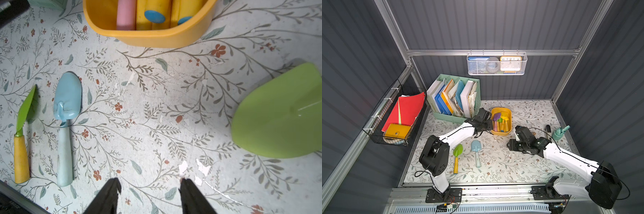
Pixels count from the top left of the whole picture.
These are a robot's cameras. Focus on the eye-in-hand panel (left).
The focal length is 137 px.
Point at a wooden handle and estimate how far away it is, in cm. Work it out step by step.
Pixel: (21, 161)
Edges: (20, 136), (22, 182)
Apparent size = √((22 − 20)² + (182 − 136)²) = 46 px
Real size ≈ 9.9 cm
Distance from the camera = focal length × real size ÷ apparent size = 137 × 9.9 ÷ 46 = 29.5 cm
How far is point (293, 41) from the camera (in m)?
0.145
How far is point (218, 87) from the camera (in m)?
0.173
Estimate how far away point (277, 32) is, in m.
0.151
